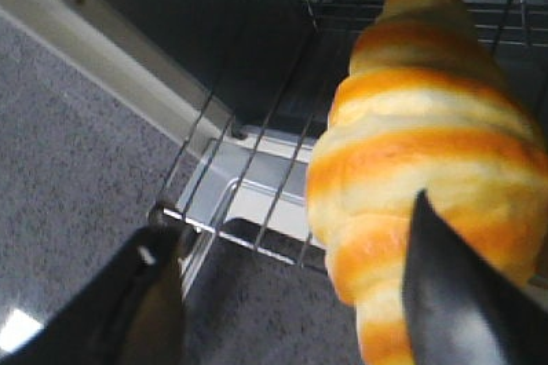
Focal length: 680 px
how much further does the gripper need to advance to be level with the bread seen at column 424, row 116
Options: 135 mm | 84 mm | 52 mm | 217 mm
84 mm
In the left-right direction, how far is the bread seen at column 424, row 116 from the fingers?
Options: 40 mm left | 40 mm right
40 mm right
